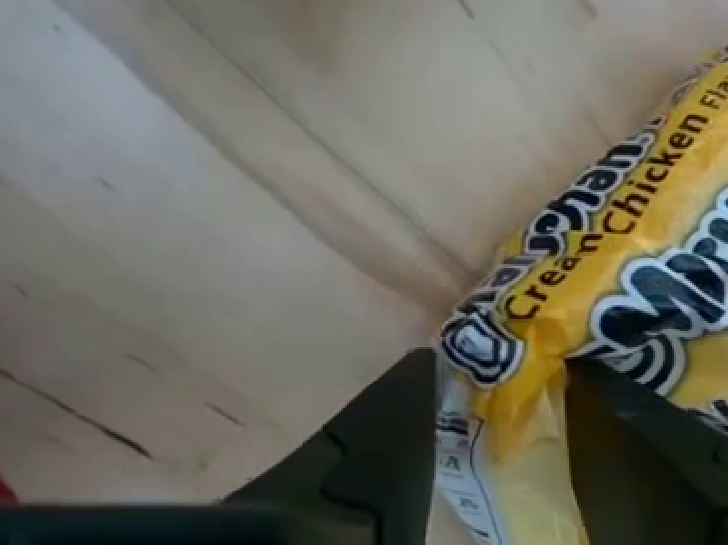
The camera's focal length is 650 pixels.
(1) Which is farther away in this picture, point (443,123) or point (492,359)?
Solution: point (443,123)
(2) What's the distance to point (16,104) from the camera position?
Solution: approximately 3.8 inches
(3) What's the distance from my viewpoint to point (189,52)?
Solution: approximately 4.1 inches
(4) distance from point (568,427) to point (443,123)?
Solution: approximately 2.3 inches
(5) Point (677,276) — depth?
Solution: approximately 3.3 inches
